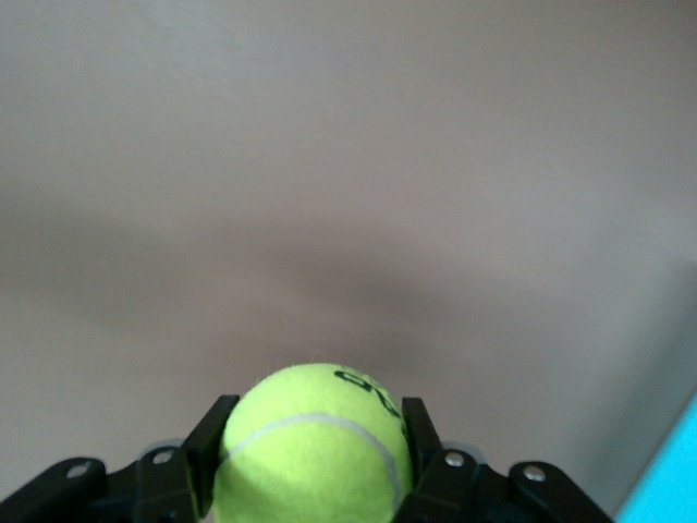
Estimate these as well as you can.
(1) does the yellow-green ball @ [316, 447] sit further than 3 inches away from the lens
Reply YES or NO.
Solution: YES
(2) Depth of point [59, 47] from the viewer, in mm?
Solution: 239 millimetres
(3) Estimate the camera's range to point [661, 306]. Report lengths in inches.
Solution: 13.4 inches
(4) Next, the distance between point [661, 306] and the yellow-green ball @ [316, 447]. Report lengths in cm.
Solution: 34.2 centimetres
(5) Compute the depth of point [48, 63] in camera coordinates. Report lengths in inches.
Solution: 9.5 inches
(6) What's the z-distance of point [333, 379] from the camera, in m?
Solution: 0.142 metres
